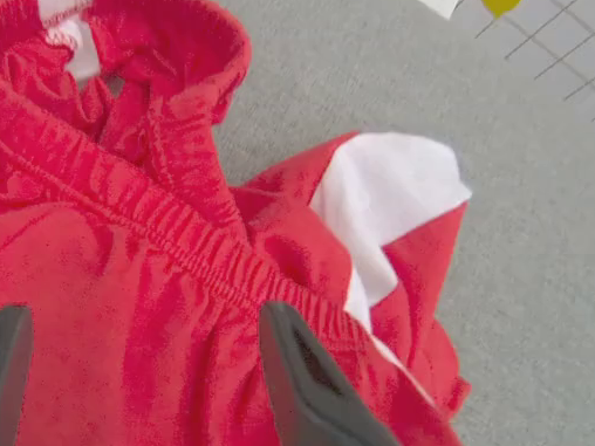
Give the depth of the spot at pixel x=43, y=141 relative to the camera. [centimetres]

14 centimetres

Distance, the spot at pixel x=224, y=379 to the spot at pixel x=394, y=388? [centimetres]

5 centimetres

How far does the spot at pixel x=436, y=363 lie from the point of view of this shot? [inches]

8 inches

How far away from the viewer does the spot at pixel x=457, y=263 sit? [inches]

10 inches

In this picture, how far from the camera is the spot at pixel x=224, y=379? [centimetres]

13 centimetres

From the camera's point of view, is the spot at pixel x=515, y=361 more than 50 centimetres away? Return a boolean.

false

